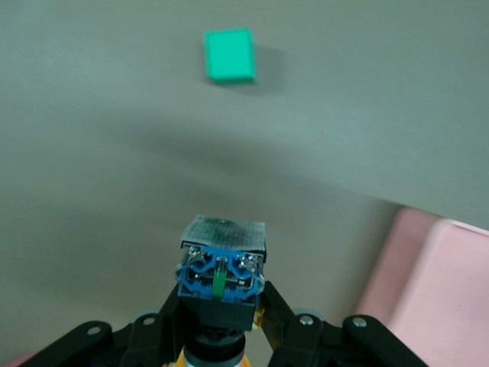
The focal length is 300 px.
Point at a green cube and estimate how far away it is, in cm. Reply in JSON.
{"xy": [230, 55], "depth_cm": 32.7}
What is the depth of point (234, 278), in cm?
12.3
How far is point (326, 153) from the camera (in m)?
0.375
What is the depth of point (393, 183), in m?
0.371
